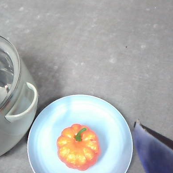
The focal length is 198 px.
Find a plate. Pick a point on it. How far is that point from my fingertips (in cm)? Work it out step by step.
Where the fingertips would meet: at (64, 126), depth ≈ 13.4 cm
Plate: at (110, 129), depth ≈ 40.4 cm
Forward = object depth - fingertip depth = 40.4 - 13.4 = 27.0 cm
Right of the fingertips ≈ 9.3 cm
Down from the fingertips ≈ 5.6 cm
Total distance = √(forward² + right² + down²) = √(27.0² + 9.3² + 5.6²) = 29.1 cm
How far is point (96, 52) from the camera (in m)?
0.520
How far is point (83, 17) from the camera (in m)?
0.600
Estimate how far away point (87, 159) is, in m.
0.333
